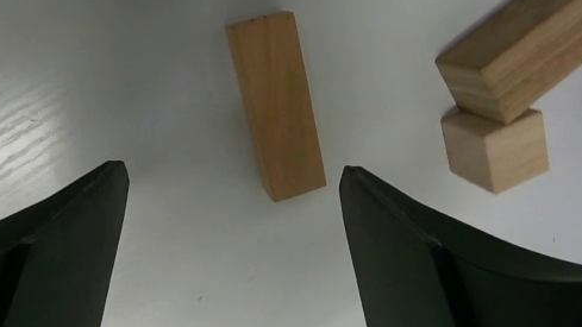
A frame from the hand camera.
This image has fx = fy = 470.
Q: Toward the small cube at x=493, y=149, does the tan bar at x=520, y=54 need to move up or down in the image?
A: Down.
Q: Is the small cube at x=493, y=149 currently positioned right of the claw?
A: Yes.
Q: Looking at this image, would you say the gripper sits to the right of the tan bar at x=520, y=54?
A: No.
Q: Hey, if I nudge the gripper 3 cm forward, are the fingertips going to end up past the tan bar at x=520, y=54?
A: No.
